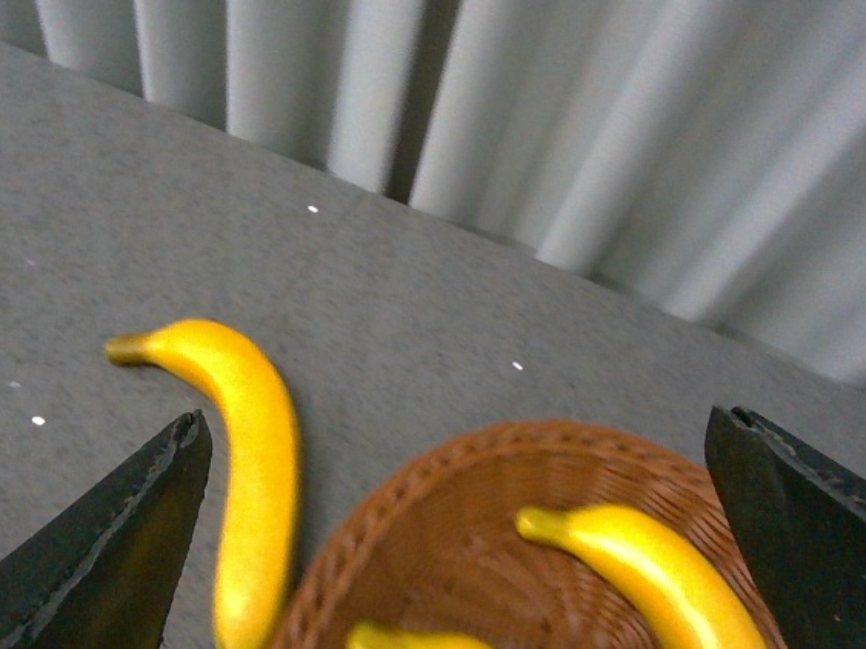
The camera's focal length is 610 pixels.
What's the along-axis gap between the gripper tips and the basket at (428, 557)? Measure in meters. Answer in a sentence.
That'd be 0.114 meters.
left/right distance from the fingertips to the banana at (671, 583)
Measure in meters. Tell me briefly.
Estimate: 0.120 meters to the right.
State the up/down offset of the banana at (671, 583) from the gripper's pointing line in the gripper's frame. Measure in meters. Tell me briefly.
0.186 meters down in the wrist view.
Is the banana at (671, 583) beyond where the jaws end up after a 0.2 meters advance along their pointing direction? (yes/no)
no
In the picture from the camera on the wrist, what's the up/down difference between the basket at (428, 557) and the gripper's direction line? Measure in meters. Answer in a sentence.
Move 0.190 meters down.
